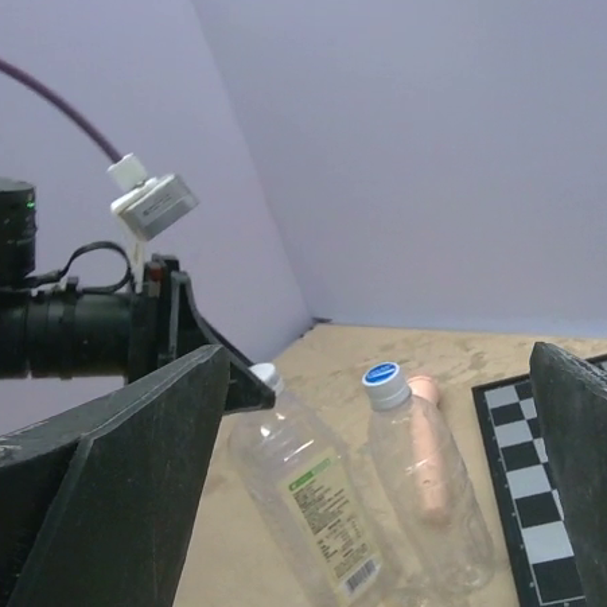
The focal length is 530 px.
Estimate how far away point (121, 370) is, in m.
0.333
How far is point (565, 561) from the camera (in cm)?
41.4
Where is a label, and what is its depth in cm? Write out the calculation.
Position in the image: (320, 495)
Opposite edges: (311, 541), (362, 515)
Apparent size = sqrt((362 - 311)**2 + (541 - 515)**2) = 57 px
Actual size ~ 4.4 cm
Distance from the camera = focal length * actual size / apparent size = 530 * 4.4 / 57 = 40.9 cm
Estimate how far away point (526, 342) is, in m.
0.765
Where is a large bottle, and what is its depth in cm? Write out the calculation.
Position in the image: (291, 459)
Opposite edges: (261, 514), (348, 467)
Apparent size = sqrt((348 - 261)**2 + (514 - 467)**2) = 99 px
Actual size ~ 7.6 cm
Distance from the camera = focal length * actual size / apparent size = 530 * 7.6 / 99 = 40.7 cm
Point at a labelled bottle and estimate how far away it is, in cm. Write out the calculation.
Position in the image: (419, 465)
Opposite edges: (386, 493), (464, 462)
Apparent size = sqrt((464 - 386)**2 + (493 - 462)**2) = 84 px
Actual size ~ 6.5 cm
Distance from the camera = focal length * actual size / apparent size = 530 * 6.5 / 84 = 41.0 cm
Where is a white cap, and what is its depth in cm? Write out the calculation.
Position in the image: (386, 385)
Opposite edges: (377, 366), (395, 407)
Apparent size = sqrt((395 - 377)**2 + (407 - 366)**2) = 45 px
Actual size ~ 3.2 cm
Distance from the camera = focal length * actual size / apparent size = 530 * 3.2 / 45 = 37.7 cm
